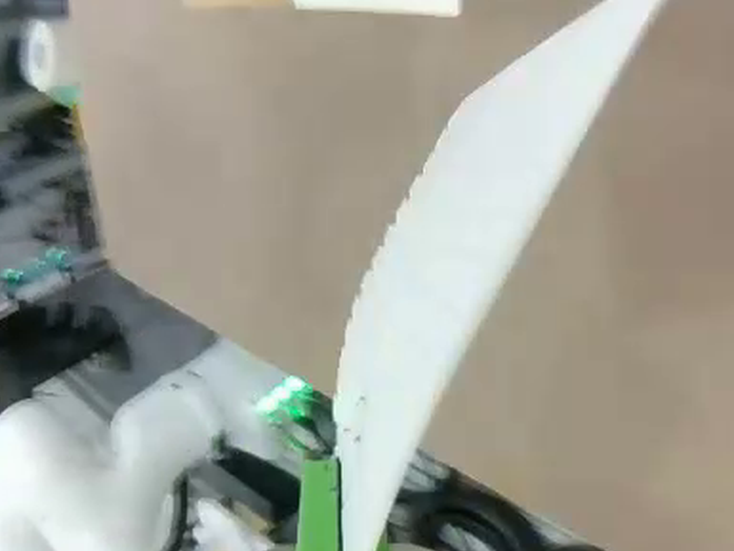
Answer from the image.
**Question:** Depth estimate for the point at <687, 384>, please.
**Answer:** About 15.4 inches.

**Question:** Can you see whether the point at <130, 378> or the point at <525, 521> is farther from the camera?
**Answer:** The point at <130, 378>.

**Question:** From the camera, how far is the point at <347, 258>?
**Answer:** About 22.0 inches.

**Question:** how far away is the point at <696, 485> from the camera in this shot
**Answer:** About 16.2 inches.

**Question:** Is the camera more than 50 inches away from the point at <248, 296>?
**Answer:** No.

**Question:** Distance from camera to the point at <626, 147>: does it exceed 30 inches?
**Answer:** No.

